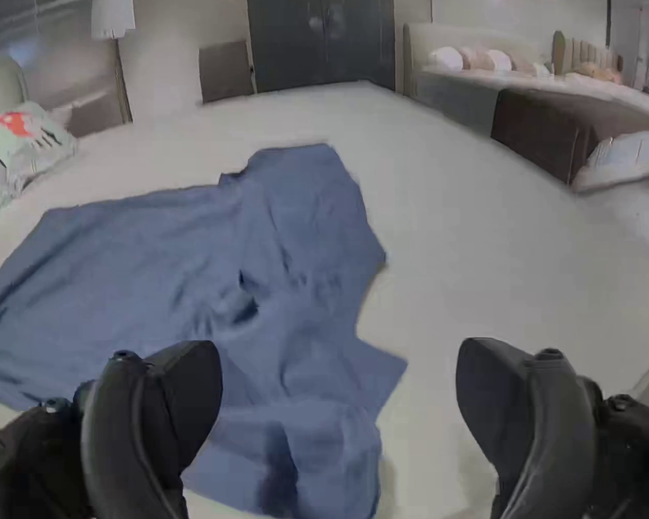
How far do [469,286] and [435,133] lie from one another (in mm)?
480

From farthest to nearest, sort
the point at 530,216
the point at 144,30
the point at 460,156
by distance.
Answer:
the point at 144,30
the point at 460,156
the point at 530,216

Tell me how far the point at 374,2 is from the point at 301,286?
122.21 inches

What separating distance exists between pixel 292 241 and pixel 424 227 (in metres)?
0.154

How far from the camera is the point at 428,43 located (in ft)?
7.208

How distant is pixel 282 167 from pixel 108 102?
2.630 m

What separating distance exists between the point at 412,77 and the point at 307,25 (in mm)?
1173

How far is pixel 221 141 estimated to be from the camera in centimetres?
67.8

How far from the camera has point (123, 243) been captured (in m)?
0.352

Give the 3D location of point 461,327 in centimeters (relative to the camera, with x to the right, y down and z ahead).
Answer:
(11.1, 5.9, 22.3)

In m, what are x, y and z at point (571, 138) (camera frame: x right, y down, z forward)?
(1.154, -0.517, 0.963)

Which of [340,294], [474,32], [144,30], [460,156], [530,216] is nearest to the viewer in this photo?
[340,294]

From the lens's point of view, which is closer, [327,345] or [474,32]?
[327,345]

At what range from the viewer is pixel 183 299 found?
26.2 centimetres

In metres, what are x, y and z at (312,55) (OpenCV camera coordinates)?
(-0.149, -1.948, 2.364)

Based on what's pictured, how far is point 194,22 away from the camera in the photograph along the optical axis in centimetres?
192.8

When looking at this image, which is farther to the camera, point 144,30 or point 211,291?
point 144,30

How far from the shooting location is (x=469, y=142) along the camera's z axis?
54.6 cm

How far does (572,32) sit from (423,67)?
2762 millimetres

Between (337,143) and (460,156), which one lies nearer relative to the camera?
(460,156)

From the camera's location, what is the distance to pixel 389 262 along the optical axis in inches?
11.47

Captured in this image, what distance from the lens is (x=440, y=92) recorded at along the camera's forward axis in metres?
2.072

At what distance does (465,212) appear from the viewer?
1.140 ft
